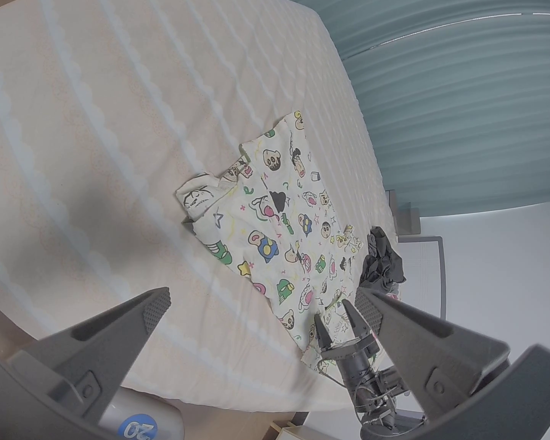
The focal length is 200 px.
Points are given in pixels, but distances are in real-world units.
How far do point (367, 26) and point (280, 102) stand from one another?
4.124ft

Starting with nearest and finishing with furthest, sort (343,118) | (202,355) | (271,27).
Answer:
(202,355) → (271,27) → (343,118)

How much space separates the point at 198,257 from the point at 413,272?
6.102ft

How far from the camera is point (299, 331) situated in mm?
377

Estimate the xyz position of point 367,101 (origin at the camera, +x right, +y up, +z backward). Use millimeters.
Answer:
(715, 872, -1266)

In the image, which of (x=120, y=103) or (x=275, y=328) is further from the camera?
(x=275, y=328)

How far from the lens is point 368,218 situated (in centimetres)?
90.5

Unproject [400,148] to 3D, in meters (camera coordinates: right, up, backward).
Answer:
(1.059, 0.567, -1.430)

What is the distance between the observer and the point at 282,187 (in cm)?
33.0

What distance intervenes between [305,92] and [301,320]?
56.4 centimetres

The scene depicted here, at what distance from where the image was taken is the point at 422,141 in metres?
1.298

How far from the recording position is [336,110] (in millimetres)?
681

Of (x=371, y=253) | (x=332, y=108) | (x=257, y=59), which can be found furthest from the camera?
(x=371, y=253)

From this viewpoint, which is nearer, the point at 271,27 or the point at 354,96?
the point at 271,27

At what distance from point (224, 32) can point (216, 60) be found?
3.48 inches

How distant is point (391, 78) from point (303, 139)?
1271 millimetres

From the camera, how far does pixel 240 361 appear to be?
0.269 metres

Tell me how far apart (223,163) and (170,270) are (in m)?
0.154

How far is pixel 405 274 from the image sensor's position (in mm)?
1536

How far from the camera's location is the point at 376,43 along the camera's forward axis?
0.920m

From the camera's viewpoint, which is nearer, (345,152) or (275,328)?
(275,328)

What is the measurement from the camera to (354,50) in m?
1.012

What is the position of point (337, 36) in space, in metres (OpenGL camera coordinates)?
(0.458, 1.231, -0.981)
